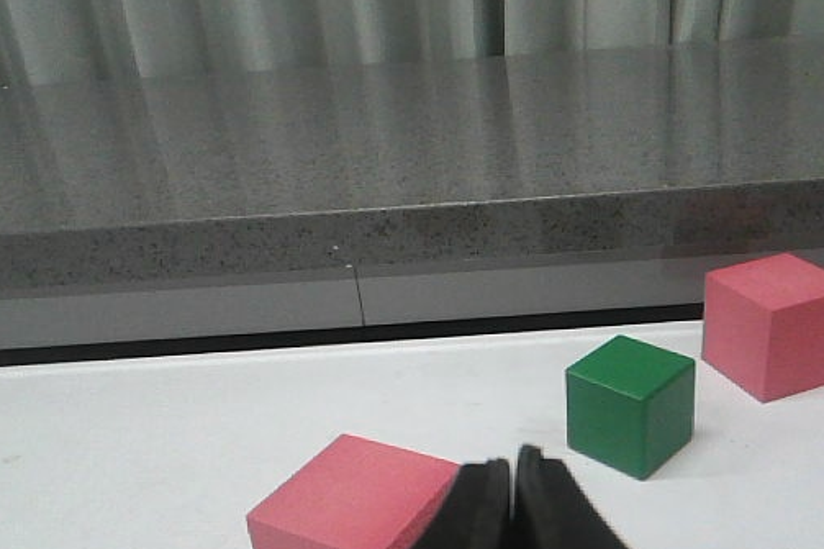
If the pink cube located at x=780, y=313 and the green cube located at x=631, y=389 exchange spots in this image, where does the pink cube located at x=780, y=313 sit relative to the green cube located at x=631, y=389, left or right?
A) left
B) right
A

Suppose the green cube located at x=631, y=389 gets nudged to the right in the picture; would it end up more centred?
A) no
B) yes
A

